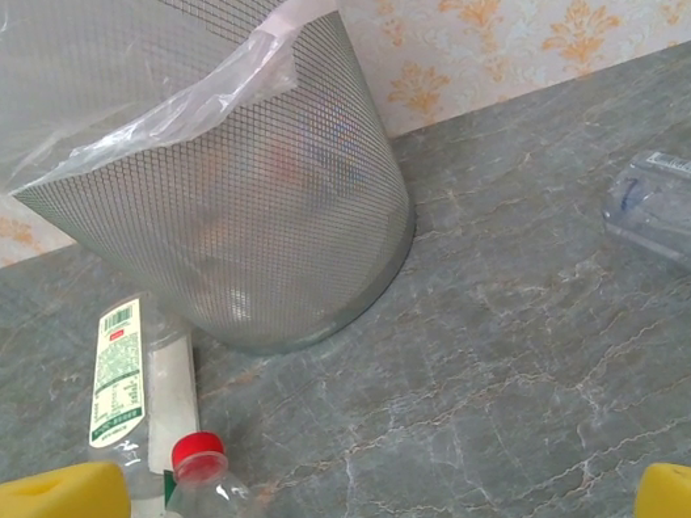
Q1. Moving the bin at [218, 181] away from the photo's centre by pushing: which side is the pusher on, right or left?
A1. right

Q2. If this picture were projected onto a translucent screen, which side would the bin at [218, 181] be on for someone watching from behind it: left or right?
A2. right

